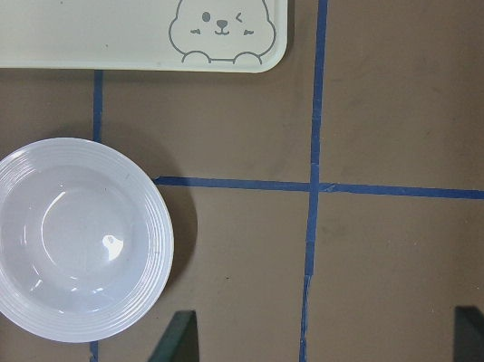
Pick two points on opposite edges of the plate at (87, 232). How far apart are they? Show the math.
Physical size ≈ 22.2 cm
Edges: (86, 140), (86, 341)
Apparent size = 341 - 140 = 201 px
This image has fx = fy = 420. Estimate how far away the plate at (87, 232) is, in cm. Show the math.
Depth = focal length × physical size / apparent size = 420 × 22.2 / 201 = 46.4 cm
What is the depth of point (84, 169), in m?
0.450
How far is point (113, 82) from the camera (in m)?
0.467
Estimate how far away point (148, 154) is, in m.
0.473
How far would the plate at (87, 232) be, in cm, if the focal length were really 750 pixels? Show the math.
Depth = focal length × physical size / apparent size = 750 × 22.2 / 201 = 82.8 cm
